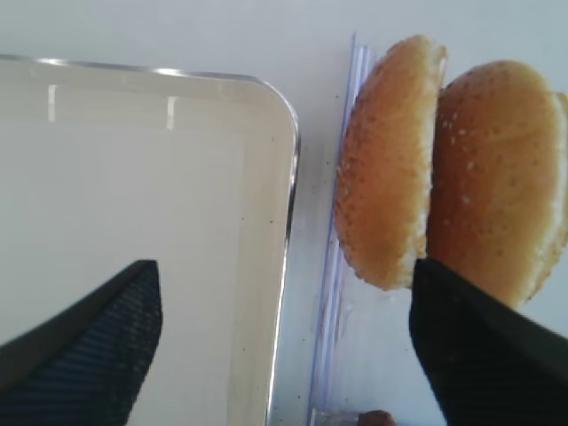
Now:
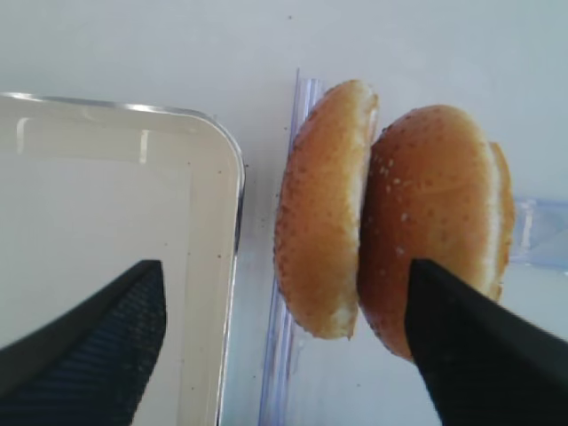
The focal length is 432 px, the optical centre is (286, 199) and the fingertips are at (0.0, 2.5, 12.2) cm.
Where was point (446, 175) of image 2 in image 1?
[515, 122]
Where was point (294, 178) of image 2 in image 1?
[362, 129]
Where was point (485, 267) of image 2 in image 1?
[554, 211]
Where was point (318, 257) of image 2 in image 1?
[388, 201]
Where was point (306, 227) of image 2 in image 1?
[376, 173]
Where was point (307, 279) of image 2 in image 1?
[375, 224]
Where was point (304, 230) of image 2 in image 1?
[375, 176]
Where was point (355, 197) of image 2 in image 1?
[427, 141]
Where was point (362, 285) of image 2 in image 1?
[429, 231]
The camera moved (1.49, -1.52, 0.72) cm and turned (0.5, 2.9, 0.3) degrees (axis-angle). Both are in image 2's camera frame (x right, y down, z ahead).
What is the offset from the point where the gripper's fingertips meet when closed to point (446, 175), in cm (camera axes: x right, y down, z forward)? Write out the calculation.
In image 1: (515, 122)
Lens distortion: small
Corrected for the turn = (515, 122) rotated by (-0.5, -2.9, -0.3) degrees = (487, 127)
Parallax in y = 127 − 175 = -48 px
Pixels from centre = 127 − 199 = -72 px
Depth = (focal length × move down − pixels from centre × move ahead) ÷ parallax = (432 × (-1.52) − (-72) × 0.72) ÷ (-48) = (-656.64 − (-51.84)) ÷ (-48) = -604.8 ÷ (-48) = 12.6 cm
Right of the camera = (x − centre x) × depth ÷ focal length = (446 − 286) × 12.6 ÷ 432 = 4.7 cm
Down from the camera = (y − centre y) × depth ÷ focal length = (175 − 199) × 12.6 ÷ 432 = -0.7 cm
From the fingertips = (right, down, depth) − fingertips = (4.7, -0.7, 12.6) − (0.0, 2.5, 12.2) = (4.7, -3.2, 0.4) cm
If I closed now, would that point be between the fingertips? no
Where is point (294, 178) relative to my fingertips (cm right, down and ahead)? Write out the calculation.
In image 1: (362, 129)
Lens distortion: small
Corrected for the turn = (362, 129) rotated by (-0.5, -2.9, -0.3) degrees = (339, 133)
Parallax in x = 339 − 294 = 45 px
Pixels from centre = 339 − 286 = 53 px
Depth = (focal length × move right − pixels from centre × move ahead) ÷ parallax = (432 × 1.49 − 53 × 0.72) ÷ 45 = (643.68 − 38.16) ÷ 45 = 605.52 ÷ 45 = 13.5 cm
Right of the camera = (x − centre x) × depth ÷ focal length = (294 − 286) × 13.5 ÷ 432 = 0.2 cm
Down from the camera = (y − centre y) × depth ÷ focal length = (178 − 199) × 13.5 ÷ 432 = -0.7 cm
From the fingertips = (right, down, depth) − fingertips = (0.2, -0.7, 13.5) − (0.0, 2.5, 12.2) = (0.2, -3.2, 1.3) cm
If I closed now, would that point be between the fingertips? no
